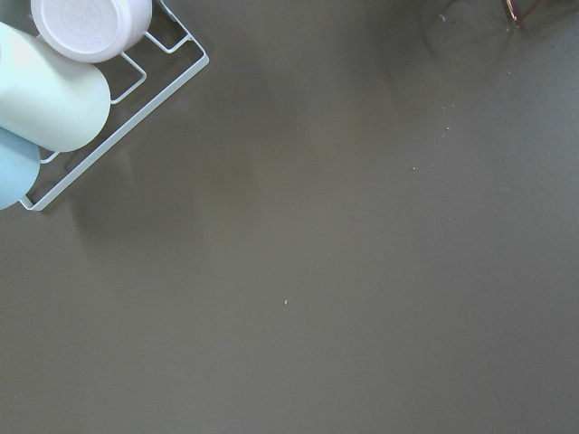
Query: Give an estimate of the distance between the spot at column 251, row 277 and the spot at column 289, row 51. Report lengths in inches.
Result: 8.6 inches.
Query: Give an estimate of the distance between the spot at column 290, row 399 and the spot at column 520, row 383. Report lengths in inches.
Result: 8.1 inches.
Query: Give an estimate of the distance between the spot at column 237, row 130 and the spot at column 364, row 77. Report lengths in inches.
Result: 5.1 inches.
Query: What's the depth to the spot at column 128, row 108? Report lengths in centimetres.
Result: 40.9 centimetres.
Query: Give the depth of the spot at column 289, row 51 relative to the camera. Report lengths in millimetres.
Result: 402 millimetres.
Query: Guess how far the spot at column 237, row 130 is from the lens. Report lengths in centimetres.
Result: 40.2 centimetres.
